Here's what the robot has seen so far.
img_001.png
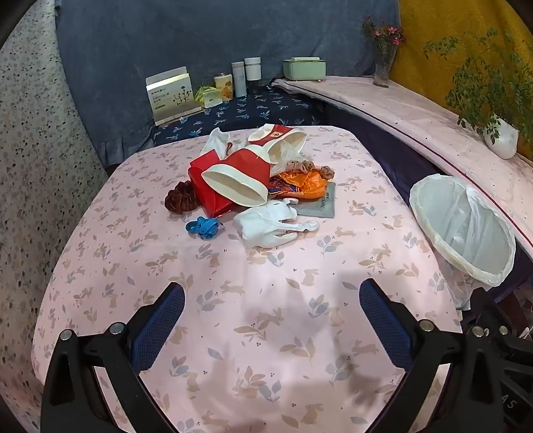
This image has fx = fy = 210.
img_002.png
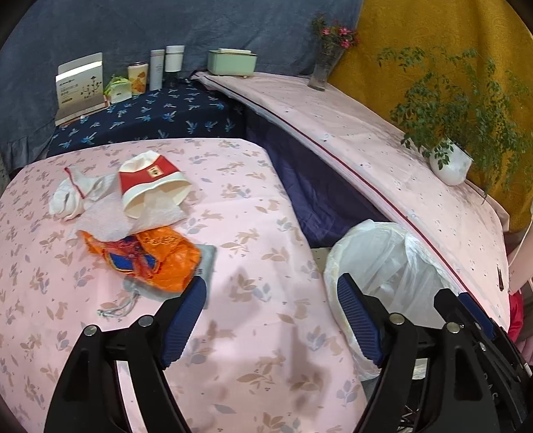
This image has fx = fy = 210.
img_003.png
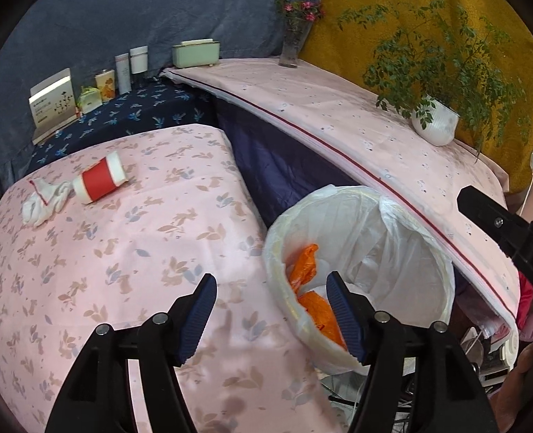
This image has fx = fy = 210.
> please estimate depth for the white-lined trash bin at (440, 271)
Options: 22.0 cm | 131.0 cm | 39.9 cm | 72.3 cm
22.0 cm
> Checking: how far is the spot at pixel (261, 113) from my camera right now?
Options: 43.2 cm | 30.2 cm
43.2 cm
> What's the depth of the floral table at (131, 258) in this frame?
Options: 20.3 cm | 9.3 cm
20.3 cm
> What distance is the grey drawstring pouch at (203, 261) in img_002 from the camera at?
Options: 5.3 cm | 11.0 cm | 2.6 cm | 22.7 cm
22.7 cm
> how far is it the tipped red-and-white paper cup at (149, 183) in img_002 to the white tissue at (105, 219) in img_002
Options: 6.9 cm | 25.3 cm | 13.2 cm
6.9 cm
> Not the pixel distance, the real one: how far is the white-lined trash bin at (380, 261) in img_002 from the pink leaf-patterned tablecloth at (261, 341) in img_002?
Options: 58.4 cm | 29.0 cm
29.0 cm
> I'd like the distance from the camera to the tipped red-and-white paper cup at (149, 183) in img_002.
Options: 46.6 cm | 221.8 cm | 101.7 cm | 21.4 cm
21.4 cm
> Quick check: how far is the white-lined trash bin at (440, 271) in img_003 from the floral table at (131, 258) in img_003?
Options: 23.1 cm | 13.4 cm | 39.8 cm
39.8 cm
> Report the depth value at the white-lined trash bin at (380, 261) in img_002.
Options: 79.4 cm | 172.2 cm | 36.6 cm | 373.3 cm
36.6 cm
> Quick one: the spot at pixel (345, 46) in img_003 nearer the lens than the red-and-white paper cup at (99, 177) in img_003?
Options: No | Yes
No
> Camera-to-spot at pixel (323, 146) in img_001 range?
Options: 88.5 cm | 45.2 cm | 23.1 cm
45.2 cm
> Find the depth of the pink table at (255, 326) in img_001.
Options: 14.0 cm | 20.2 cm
20.2 cm
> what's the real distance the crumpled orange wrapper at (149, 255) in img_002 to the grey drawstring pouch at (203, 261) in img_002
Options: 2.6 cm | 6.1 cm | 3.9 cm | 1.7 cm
6.1 cm
